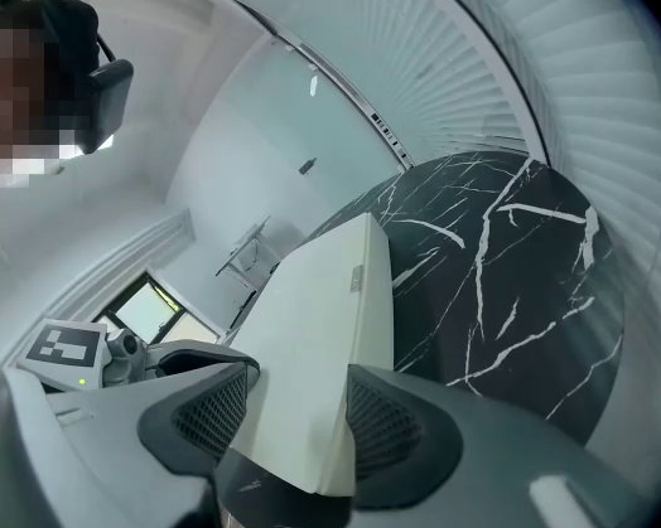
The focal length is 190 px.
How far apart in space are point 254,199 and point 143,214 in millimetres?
1987

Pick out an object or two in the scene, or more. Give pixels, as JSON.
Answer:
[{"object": "marble table", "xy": [505, 271]}]

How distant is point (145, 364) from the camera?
0.110 m

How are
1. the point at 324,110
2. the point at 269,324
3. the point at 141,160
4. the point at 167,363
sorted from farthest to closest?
1. the point at 141,160
2. the point at 324,110
3. the point at 269,324
4. the point at 167,363

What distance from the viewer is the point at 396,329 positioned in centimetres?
18.8

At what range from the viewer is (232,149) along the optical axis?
6.453 feet

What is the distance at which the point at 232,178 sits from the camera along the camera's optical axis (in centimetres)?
219.2

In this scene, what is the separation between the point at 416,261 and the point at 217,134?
2728 mm

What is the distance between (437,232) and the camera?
255mm

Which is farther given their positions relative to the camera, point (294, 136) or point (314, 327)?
point (294, 136)

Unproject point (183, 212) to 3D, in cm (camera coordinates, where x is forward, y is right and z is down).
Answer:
(248.4, -233.2, -87.4)

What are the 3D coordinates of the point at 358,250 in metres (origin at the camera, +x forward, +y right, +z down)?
(0.233, 0.035, -0.017)

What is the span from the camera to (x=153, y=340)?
192.8 centimetres

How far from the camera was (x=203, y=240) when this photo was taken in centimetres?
288.1

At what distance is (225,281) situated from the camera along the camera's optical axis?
10.150 ft

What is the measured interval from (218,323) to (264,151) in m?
2.662

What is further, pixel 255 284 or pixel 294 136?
pixel 255 284

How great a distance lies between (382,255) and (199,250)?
3587 millimetres
